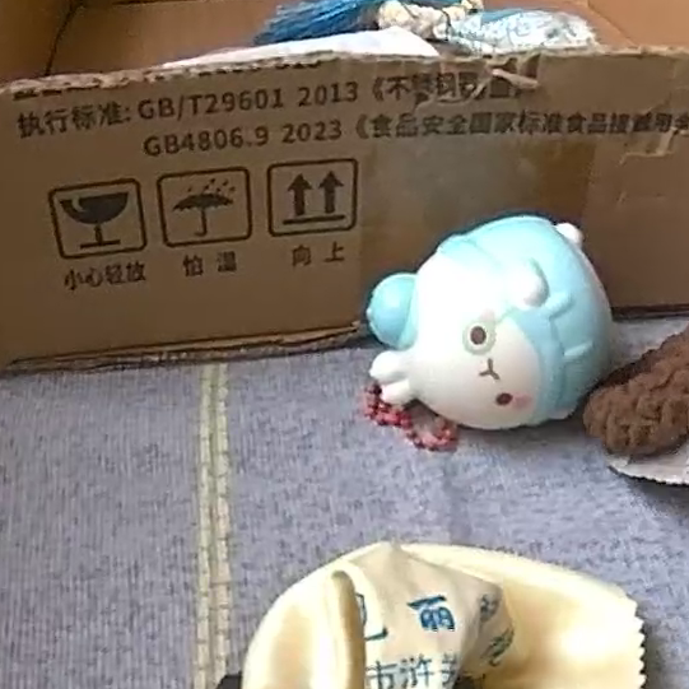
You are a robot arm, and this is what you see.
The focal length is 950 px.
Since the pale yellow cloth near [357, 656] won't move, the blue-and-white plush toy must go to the left in the image to meet it.
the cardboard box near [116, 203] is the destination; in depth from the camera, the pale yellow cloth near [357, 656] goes farther
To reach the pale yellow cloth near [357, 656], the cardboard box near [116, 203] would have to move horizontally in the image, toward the right.
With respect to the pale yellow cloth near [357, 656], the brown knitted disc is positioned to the right in the frame.
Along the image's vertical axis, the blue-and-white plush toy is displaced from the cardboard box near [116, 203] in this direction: down.
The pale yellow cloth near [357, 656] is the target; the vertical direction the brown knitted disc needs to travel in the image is down.
